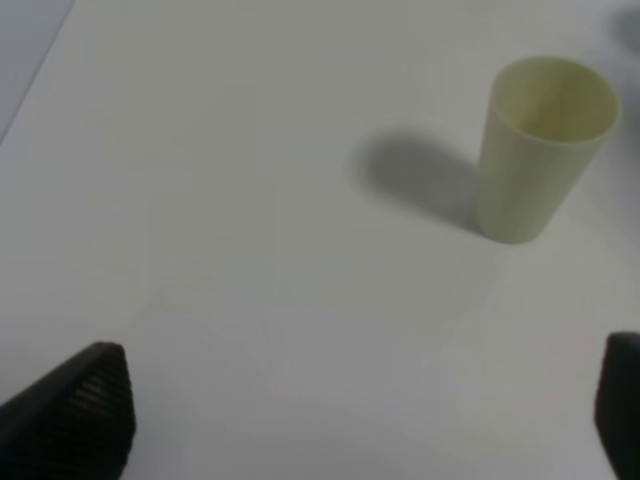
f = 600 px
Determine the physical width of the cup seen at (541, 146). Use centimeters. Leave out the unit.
5.8
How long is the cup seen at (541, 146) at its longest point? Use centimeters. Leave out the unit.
10.8
